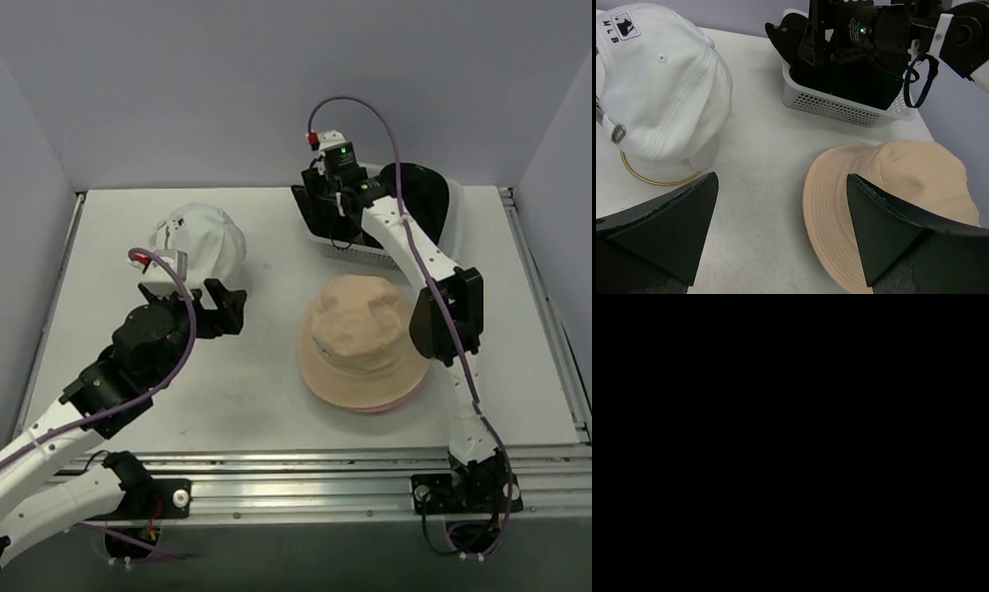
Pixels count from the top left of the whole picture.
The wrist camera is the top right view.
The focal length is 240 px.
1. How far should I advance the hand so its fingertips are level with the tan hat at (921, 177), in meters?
That'd be 0.070 m.
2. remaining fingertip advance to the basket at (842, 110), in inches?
13.6 in from the fingertips.
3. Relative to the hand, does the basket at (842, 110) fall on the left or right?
My answer: right.
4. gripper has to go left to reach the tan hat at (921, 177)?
no
